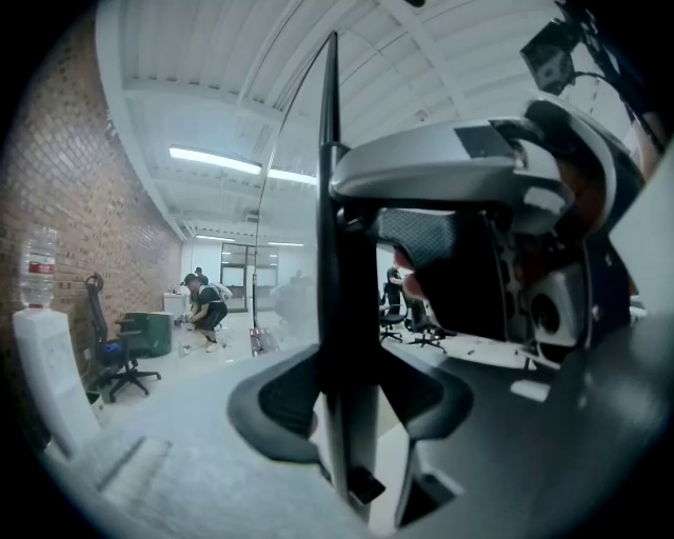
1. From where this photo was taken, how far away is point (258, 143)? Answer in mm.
About 1412 millimeters.
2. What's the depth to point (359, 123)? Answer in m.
About 1.280 meters.
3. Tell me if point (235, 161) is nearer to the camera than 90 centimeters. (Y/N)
N.
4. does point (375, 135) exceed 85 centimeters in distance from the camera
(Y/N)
Y.
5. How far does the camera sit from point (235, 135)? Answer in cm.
About 122.0 centimeters.
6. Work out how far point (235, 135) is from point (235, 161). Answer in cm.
About 38.2 centimeters.
